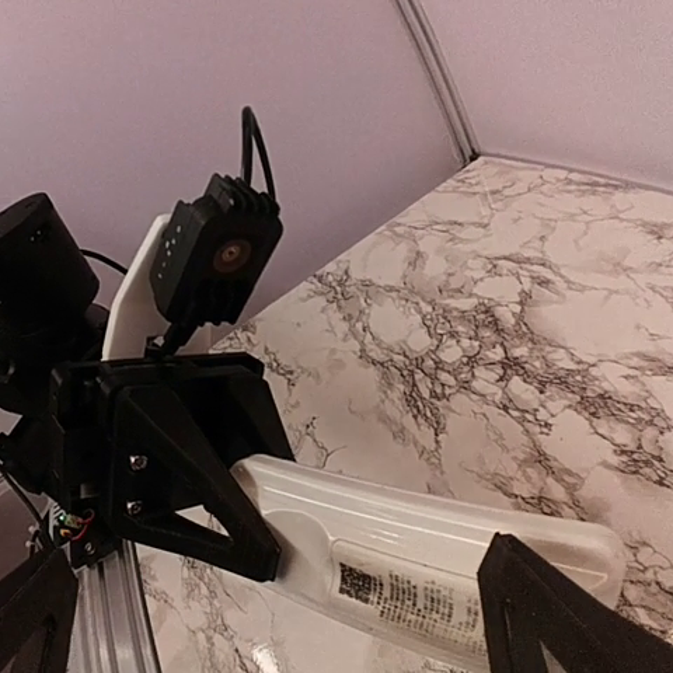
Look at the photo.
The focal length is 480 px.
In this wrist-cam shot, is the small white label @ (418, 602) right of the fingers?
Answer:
yes
